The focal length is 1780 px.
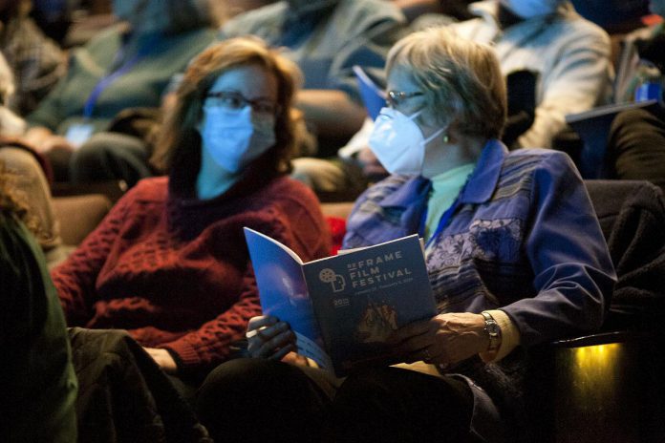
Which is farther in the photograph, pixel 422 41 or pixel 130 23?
pixel 130 23

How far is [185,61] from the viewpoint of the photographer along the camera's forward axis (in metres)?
7.76

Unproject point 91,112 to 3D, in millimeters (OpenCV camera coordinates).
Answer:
(-1088, -493, 8023)

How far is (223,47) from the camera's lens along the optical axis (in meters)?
4.95

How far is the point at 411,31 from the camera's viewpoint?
22.7 ft

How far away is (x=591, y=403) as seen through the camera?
3449mm

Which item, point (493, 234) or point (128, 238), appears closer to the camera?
point (493, 234)

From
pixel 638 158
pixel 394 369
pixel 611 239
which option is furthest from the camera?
pixel 638 158

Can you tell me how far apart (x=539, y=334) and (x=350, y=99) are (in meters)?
3.41

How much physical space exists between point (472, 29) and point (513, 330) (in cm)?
338

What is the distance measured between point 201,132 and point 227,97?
0.73 ft

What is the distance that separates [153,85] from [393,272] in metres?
4.91

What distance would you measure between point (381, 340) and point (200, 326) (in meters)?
1.29

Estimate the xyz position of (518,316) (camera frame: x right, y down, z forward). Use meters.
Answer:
(0.34, 0.17, 3.27)

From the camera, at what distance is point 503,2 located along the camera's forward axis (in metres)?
6.34

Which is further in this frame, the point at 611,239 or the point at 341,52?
the point at 341,52

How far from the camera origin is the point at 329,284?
3.08 m

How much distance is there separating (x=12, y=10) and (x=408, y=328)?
642cm

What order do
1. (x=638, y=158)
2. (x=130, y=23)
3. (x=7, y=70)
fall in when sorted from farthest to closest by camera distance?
(x=130, y=23)
(x=7, y=70)
(x=638, y=158)

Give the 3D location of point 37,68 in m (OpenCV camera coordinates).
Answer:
(-1.49, -0.78, 9.02)

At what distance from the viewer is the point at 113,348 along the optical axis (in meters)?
3.14

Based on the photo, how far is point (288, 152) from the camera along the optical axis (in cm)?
506

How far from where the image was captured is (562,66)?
5.86 metres
